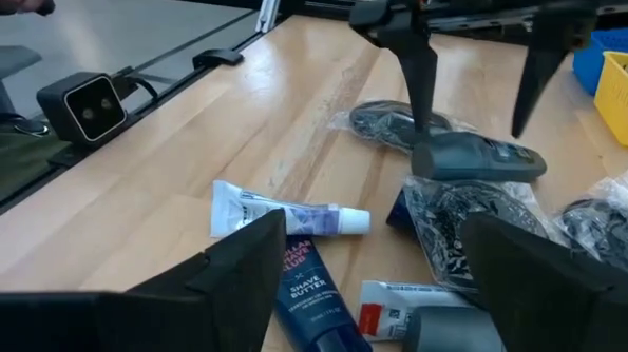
After going 60 mm forward, am I still short of the dark blue tube at [311, 299]? Answer yes or no.
No
Is the dark blue tube at [311, 299] left or right of the robot hand?
Left
In the eye-in-hand camera, how far vertically is the dark blue tube at [311, 299] from the gripper's approach line, in mm?
Down: 58 mm
